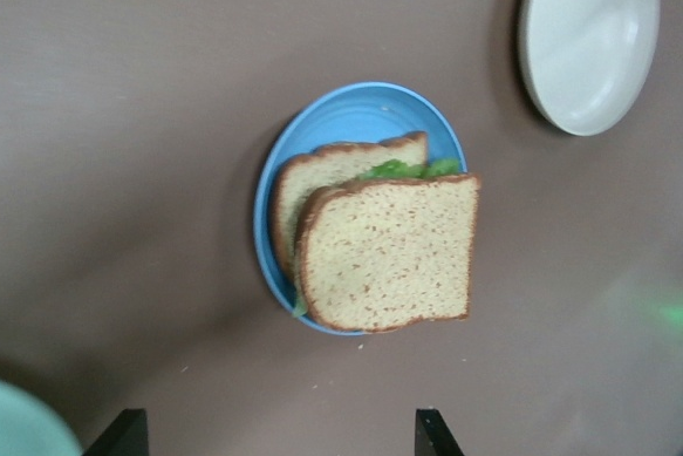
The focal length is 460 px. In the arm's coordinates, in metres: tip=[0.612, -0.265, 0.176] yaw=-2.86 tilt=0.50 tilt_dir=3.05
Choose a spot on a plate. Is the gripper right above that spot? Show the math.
Plate: pixel (337, 117)
Going straight down, the gripper lands at: (180, 275)
Error right in the picture ≈ 0.127 m
Error up in the picture ≈ 0.106 m
Picture right, in the arm's axes = (cos(yaw), sin(yaw)) = (cos(-2.86), sin(-2.86)) = (-0.961, -0.278)
Picture up, in the arm's axes = (-sin(yaw), cos(yaw)) = (0.278, -0.961)
Move = error right · picture right + error up · picture up = 0.127 · (-0.961, -0.278) + 0.106 · (0.278, -0.961) = (-0.093, -0.137) m
New position = tip + move = (0.612, -0.265) + (-0.093, -0.137) = (0.519, -0.402) m
Length of the move = √((-0.093)² + (-0.137)²) = 0.166 m
Lined up (within 0.02 m)? 0.166 ≥ 0.02, so no
